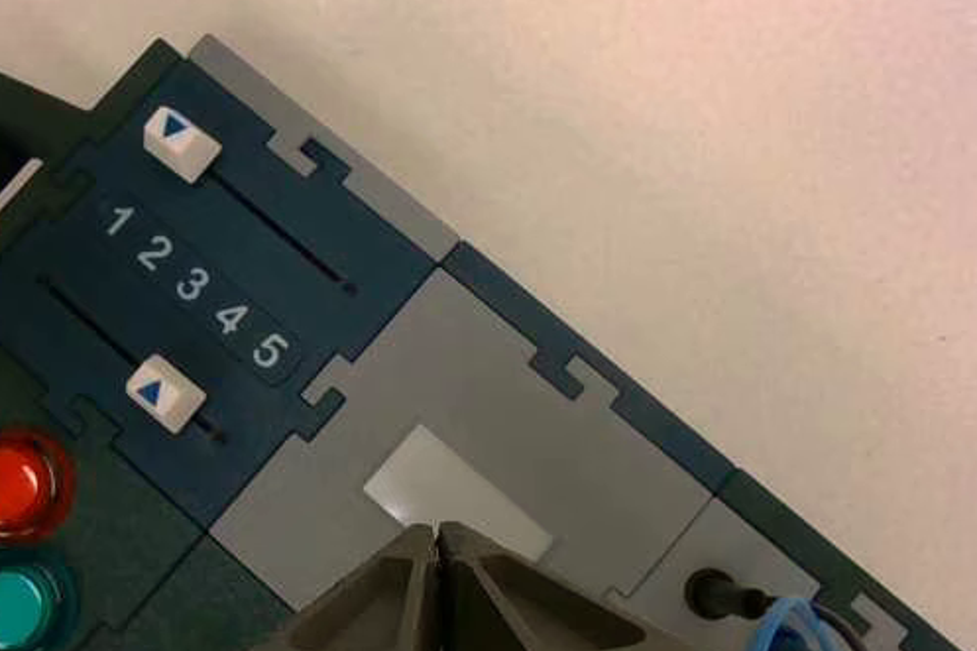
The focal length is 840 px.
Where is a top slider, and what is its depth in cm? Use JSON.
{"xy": [175, 140], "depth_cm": 22.8}
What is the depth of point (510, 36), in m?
0.332
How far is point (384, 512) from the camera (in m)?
0.231
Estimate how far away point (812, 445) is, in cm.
31.0
